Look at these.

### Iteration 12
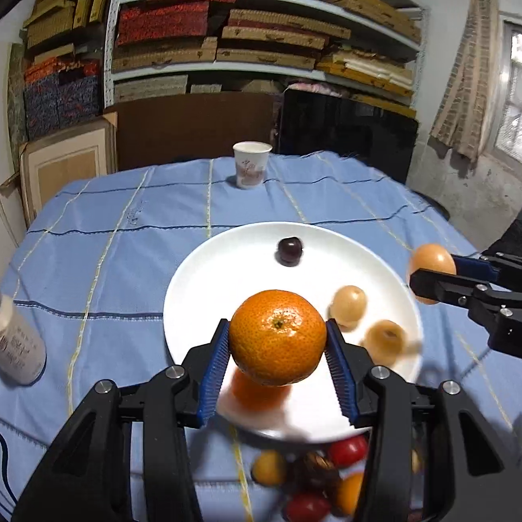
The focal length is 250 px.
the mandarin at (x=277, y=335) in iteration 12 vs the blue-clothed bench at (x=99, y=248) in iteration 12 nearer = The mandarin.

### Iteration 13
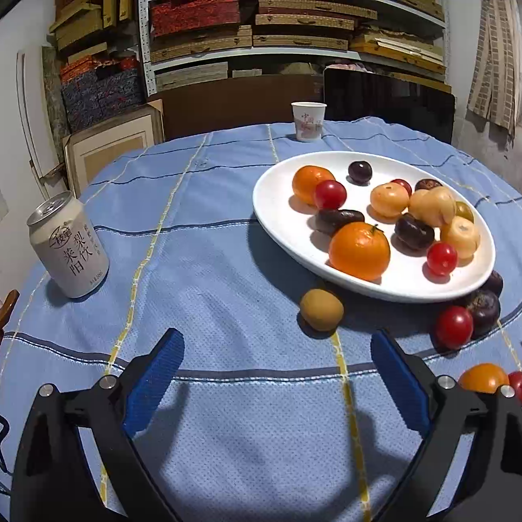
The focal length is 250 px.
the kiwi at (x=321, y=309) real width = 30 millimeters.
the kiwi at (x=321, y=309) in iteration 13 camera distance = 151 millimeters.
